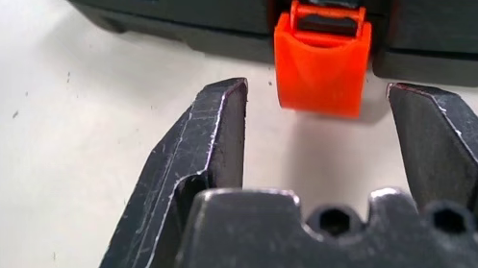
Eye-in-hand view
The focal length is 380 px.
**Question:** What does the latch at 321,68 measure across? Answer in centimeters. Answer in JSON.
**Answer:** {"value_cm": 2.9}

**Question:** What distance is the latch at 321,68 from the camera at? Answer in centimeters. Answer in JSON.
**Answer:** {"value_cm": 11.4}

